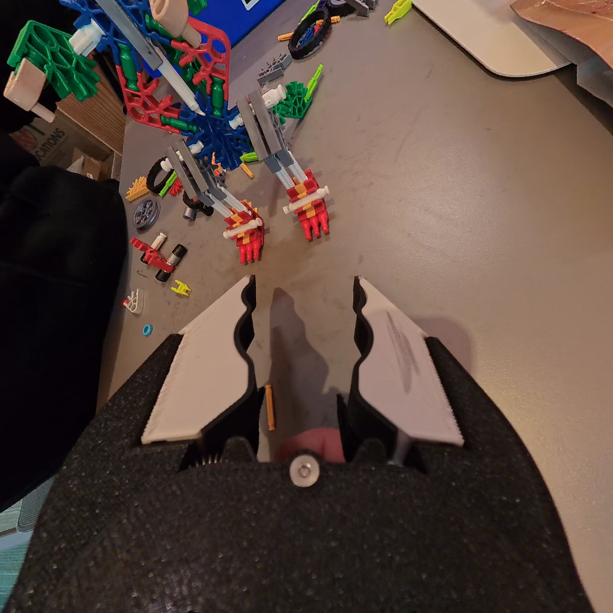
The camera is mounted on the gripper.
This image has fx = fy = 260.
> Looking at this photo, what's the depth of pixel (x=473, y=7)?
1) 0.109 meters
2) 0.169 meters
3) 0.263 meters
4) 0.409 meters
2)
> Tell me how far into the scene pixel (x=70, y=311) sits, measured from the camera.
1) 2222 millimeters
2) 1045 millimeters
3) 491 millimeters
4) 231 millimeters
4)
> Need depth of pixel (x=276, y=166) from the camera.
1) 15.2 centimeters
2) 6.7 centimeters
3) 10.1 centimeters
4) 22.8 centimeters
1)
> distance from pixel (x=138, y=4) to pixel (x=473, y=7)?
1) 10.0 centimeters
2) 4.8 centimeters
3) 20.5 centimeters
3)
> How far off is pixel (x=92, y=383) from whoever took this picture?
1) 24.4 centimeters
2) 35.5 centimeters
1)
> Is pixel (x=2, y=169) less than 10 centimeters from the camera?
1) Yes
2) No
2)
